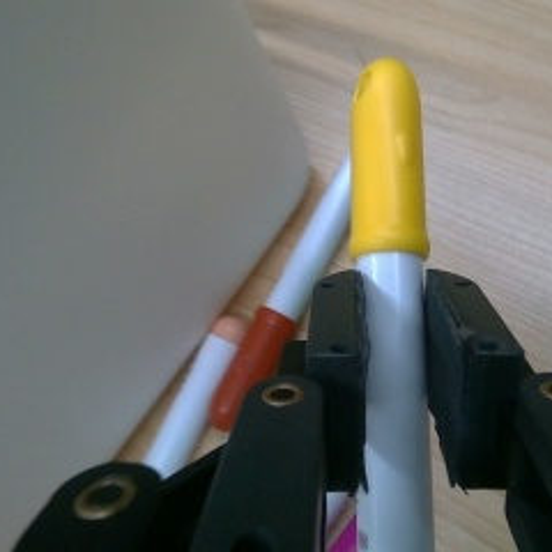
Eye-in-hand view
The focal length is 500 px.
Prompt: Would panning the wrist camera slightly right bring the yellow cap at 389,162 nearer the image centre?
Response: yes

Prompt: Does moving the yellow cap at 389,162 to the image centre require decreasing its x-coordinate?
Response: yes

